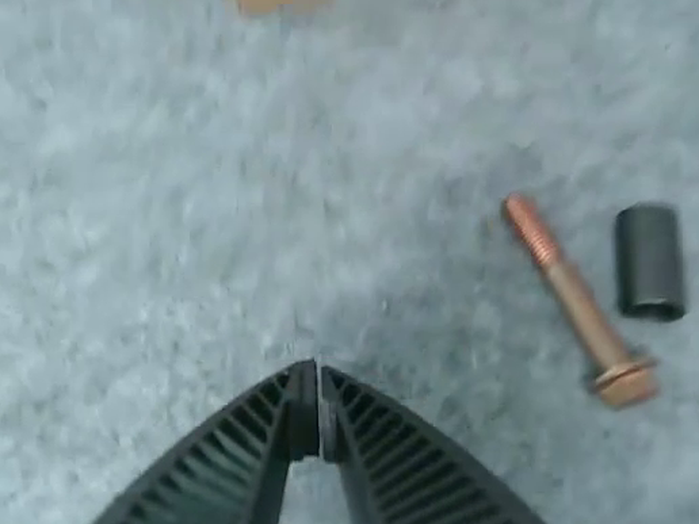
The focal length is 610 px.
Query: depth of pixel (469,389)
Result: The camera is 183 millimeters from pixel (469,389).
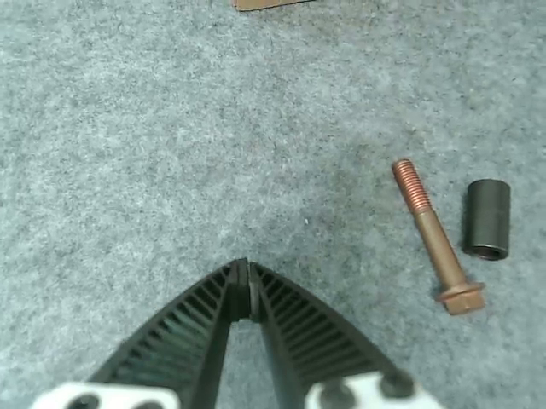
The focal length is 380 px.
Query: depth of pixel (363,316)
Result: The camera is 167 millimeters from pixel (363,316).
